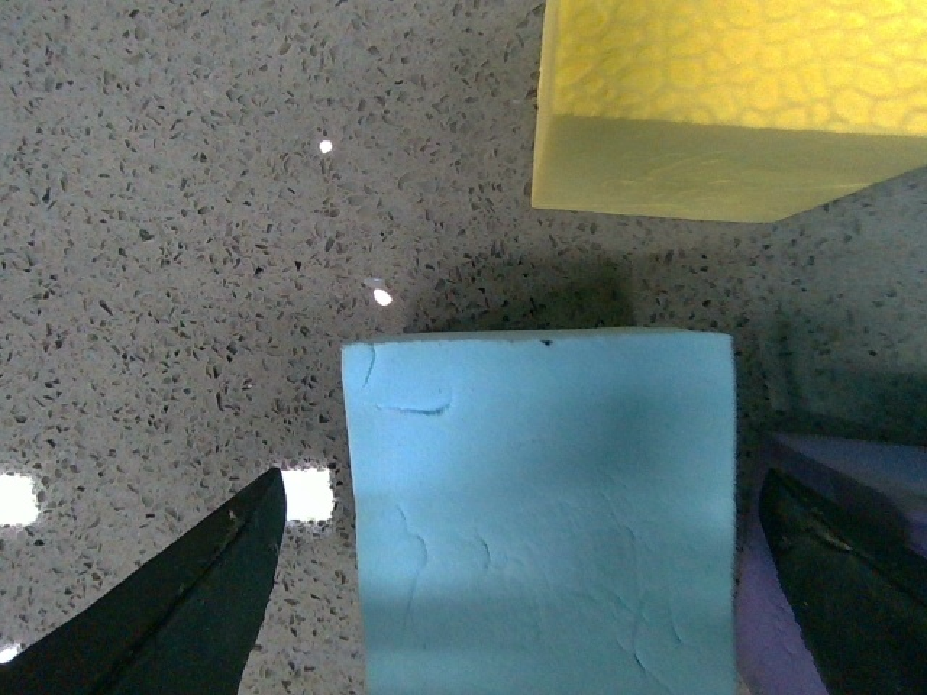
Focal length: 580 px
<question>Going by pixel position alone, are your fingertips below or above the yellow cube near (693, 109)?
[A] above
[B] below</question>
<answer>B</answer>
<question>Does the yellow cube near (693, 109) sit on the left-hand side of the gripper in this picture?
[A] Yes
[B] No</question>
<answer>B</answer>
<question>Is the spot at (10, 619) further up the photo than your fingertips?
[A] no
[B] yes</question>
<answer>A</answer>
